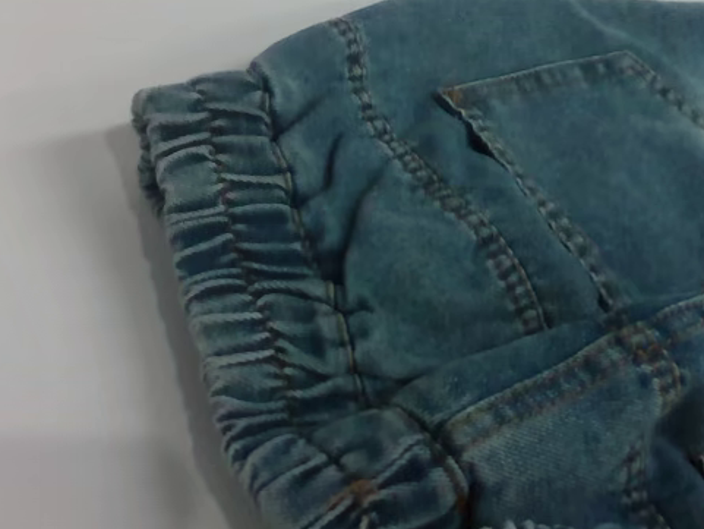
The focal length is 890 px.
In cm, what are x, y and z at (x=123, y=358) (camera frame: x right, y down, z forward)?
(-8.0, 3.3, 31.7)

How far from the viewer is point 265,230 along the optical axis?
34.1cm

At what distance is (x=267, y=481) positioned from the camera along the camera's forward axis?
0.285 metres

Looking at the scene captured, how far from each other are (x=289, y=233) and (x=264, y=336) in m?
0.046

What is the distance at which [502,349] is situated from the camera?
1.086 feet

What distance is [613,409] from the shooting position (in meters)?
0.320

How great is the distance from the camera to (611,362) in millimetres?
328

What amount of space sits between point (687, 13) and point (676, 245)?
0.529 ft

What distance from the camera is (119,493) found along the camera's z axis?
29.4 cm

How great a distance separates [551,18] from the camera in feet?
1.473

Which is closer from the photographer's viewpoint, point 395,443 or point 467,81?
point 395,443

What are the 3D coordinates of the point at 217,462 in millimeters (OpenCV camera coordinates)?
(-46, 68, 309)

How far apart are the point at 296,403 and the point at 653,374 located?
132 millimetres

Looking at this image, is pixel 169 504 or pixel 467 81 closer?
pixel 169 504

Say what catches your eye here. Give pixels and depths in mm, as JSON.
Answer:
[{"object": "waist", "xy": [242, 263], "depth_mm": 332}]

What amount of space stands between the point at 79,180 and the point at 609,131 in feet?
0.791

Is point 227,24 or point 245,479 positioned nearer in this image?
point 245,479

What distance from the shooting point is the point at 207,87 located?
353 mm
